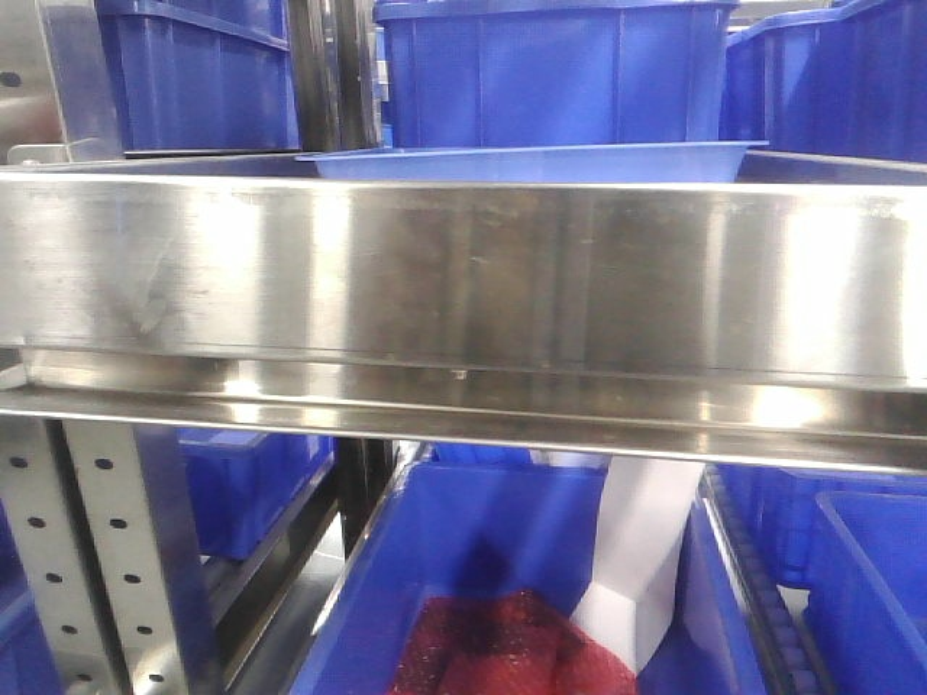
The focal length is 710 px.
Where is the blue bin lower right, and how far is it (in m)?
(849, 540), 0.761 m
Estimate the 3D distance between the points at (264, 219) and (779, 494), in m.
0.848
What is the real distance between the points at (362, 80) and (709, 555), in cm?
76.4
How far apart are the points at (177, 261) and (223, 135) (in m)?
0.686
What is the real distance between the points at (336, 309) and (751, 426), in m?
0.170
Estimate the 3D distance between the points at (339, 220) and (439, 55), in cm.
53.0
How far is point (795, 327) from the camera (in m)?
0.246
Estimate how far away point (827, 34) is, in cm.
77.6
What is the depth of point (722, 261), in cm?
24.5
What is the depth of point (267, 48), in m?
0.984
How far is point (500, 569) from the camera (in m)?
0.910
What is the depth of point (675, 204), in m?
0.240
